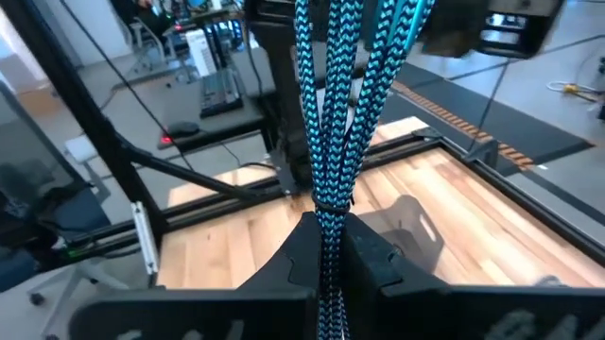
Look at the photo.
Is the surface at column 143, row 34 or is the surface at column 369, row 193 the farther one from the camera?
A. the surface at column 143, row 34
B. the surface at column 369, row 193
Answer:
A. the surface at column 143, row 34
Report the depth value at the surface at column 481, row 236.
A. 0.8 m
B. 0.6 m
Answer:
B. 0.6 m
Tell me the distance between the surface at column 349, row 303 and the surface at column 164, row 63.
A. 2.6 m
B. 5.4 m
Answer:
B. 5.4 m
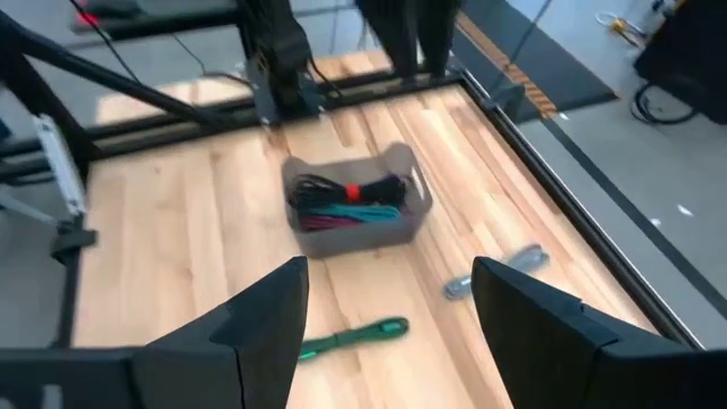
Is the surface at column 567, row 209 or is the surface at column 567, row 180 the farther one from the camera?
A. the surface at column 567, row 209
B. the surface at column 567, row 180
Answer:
B. the surface at column 567, row 180
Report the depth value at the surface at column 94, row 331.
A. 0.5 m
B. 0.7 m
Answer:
A. 0.5 m
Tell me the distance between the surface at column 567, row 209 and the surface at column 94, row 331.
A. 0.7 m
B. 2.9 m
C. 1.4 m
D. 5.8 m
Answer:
A. 0.7 m
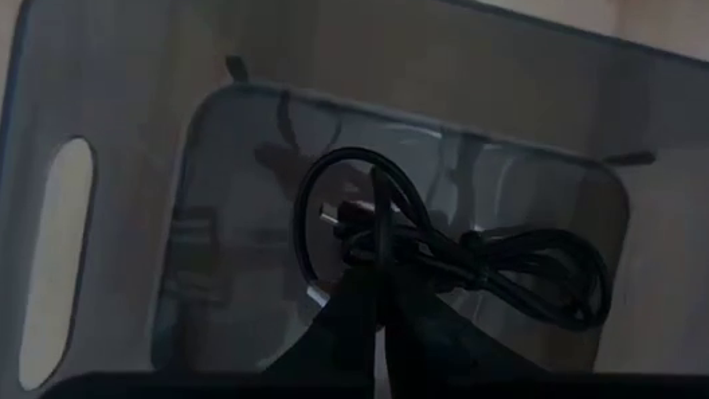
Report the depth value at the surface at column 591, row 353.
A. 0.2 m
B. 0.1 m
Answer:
A. 0.2 m
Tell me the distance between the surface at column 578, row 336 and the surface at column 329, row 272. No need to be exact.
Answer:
0.1 m.
